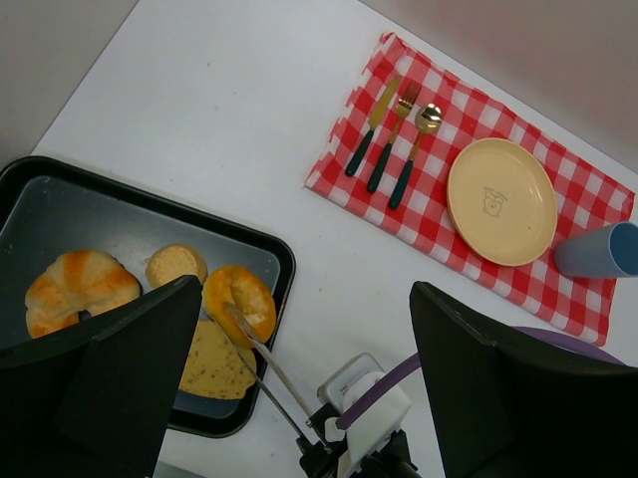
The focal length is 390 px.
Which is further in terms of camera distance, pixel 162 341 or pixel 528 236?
pixel 528 236

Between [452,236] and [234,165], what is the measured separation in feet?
1.056

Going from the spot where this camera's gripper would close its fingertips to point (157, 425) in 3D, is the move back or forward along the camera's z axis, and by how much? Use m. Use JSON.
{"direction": "back", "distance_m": 0.039}

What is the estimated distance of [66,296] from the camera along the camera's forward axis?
394 millimetres

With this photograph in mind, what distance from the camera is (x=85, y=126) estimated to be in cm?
46.9

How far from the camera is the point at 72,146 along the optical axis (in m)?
0.462

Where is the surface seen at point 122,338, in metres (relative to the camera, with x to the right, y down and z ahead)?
(-0.045, 0.022, 0.090)

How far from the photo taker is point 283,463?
0.463 metres

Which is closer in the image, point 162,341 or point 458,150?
point 162,341

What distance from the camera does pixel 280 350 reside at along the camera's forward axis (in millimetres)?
485

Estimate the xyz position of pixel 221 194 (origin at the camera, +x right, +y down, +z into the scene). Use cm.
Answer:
(-12.4, -6.1, 49.9)

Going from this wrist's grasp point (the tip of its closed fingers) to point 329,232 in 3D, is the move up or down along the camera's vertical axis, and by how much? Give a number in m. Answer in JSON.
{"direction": "up", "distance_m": 0.030}

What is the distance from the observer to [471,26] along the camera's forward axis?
22.58 inches

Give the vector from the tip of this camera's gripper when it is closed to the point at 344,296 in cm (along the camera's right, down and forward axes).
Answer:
(4.0, 5.4, 37.0)

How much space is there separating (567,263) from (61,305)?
675 millimetres

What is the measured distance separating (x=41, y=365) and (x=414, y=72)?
2.101 ft

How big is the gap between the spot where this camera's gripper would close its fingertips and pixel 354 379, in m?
0.116

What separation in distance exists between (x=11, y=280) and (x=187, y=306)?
405mm

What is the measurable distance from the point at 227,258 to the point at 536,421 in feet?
1.463

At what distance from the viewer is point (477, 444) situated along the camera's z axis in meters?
0.090

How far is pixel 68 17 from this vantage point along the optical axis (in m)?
0.408

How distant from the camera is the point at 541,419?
0.065m

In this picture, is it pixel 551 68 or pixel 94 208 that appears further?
pixel 551 68

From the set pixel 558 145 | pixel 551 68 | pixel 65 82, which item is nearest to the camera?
pixel 65 82

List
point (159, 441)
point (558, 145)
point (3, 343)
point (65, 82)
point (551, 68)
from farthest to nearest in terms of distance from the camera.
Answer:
point (558, 145)
point (551, 68)
point (65, 82)
point (3, 343)
point (159, 441)

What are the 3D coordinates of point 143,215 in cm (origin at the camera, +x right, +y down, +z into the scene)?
(-21.1, -3.2, 46.8)

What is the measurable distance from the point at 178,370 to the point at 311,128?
0.468m
